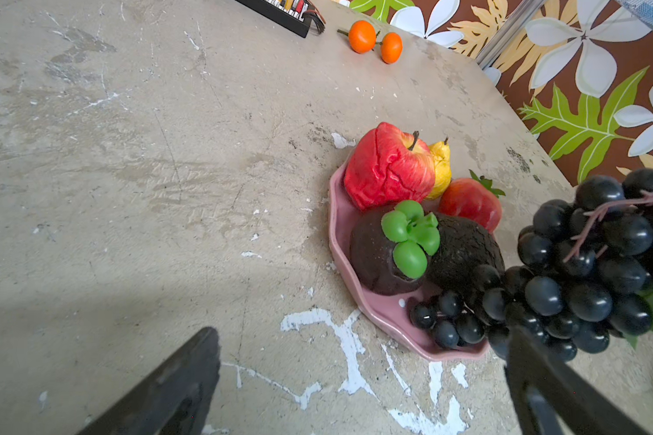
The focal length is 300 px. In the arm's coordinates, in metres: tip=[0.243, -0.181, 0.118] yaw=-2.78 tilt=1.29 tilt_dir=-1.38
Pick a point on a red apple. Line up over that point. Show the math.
Red apple: at (389, 173)
Going straight down, the gripper lands at: (266, 404)
Gap right in the image ~ 0.046 m
Gap up in the image ~ 0.129 m
Image right, in the arm's axes = (cos(yaw), sin(yaw)) = (cos(-2.78), sin(-2.78)) = (-0.935, -0.354)
Image up, in the arm's axes = (-sin(yaw), cos(yaw)) = (0.354, -0.935)
Move = gap right * image right + gap up * image up = 0.046 * (-0.935, -0.354) + 0.129 * (0.354, -0.935) = (0.003, -0.137) m
Goal = tip + move = (0.243, -0.181) + (0.003, -0.137) = (0.246, -0.318) m
Distance to move = sqrt(0.003**2 + (-0.137)**2) = 0.137 m
Lined up before the move (within 0.02 m)? 0.137 >= 0.02, so no
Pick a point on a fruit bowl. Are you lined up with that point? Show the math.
Fruit bowl: at (384, 308)
Going straight down, the gripper lands at: (266, 404)
Gap right in the image ~ 0.070 m
Gap up in the image ~ 0.057 m
Image right, in the arm's axes = (cos(yaw), sin(yaw)) = (cos(-2.78), sin(-2.78)) = (-0.935, -0.354)
Image up, in the arm's axes = (-sin(yaw), cos(yaw)) = (0.354, -0.935)
Move = gap right * image right + gap up * image up = 0.070 * (-0.935, -0.354) + 0.057 * (0.354, -0.935) = (-0.045, -0.078) m
Goal = tip + move = (0.243, -0.181) + (-0.045, -0.078) = (0.198, -0.259) m
Distance to move = sqrt((-0.045)**2 + (-0.078)**2) = 0.090 m
Lined up (within 0.02 m)? 0.090 >= 0.02, so no
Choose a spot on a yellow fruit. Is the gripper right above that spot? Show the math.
Yellow fruit: at (442, 149)
Going straight down, the gripper lands at: (266, 404)
Gap right in the image ~ 0.104 m
Gap up in the image ~ 0.181 m
Image right, in the arm's axes = (cos(yaw), sin(yaw)) = (cos(-2.78), sin(-2.78)) = (-0.935, -0.354)
Image up, in the arm's axes = (-sin(yaw), cos(yaw)) = (0.354, -0.935)
Move = gap right * image right + gap up * image up = 0.104 * (-0.935, -0.354) + 0.181 * (0.354, -0.935) = (-0.033, -0.206) m
Goal = tip + move = (0.243, -0.181) + (-0.033, -0.206) = (0.210, -0.387) m
Distance to move = sqrt((-0.033)**2 + (-0.206)**2) = 0.209 m
Lined up (within 0.02 m)? 0.209 >= 0.02, so no
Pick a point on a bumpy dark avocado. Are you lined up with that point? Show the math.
Bumpy dark avocado: at (468, 248)
Going straight down, the gripper lands at: (266, 404)
Gap right in the image ~ 0.117 m
Gap up in the image ~ 0.092 m
Image right, in the arm's axes = (cos(yaw), sin(yaw)) = (cos(-2.78), sin(-2.78)) = (-0.935, -0.354)
Image up, in the arm's axes = (-sin(yaw), cos(yaw)) = (0.354, -0.935)
Move = gap right * image right + gap up * image up = 0.117 * (-0.935, -0.354) + 0.092 * (0.354, -0.935) = (-0.077, -0.127) m
Goal = tip + move = (0.243, -0.181) + (-0.077, -0.127) = (0.166, -0.308) m
Distance to move = sqrt((-0.077)**2 + (-0.127)**2) = 0.149 m
Lined up (within 0.02 m)? 0.149 >= 0.02, so no
